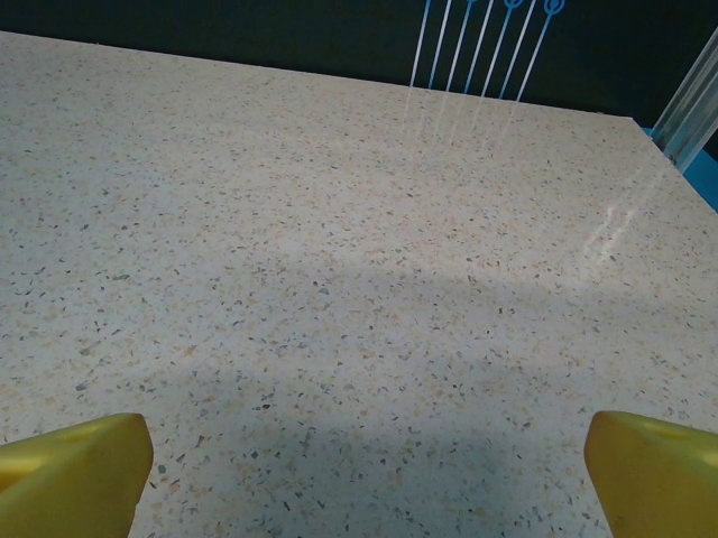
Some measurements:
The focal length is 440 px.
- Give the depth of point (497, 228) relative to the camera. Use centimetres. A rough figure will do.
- ~29 centimetres
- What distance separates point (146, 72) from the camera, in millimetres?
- ~378 millimetres
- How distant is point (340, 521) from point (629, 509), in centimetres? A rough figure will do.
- ~10 centimetres
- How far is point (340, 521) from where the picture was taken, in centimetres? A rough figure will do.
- ~15 centimetres
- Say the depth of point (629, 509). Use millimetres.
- ~80 millimetres
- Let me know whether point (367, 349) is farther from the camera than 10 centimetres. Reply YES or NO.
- YES
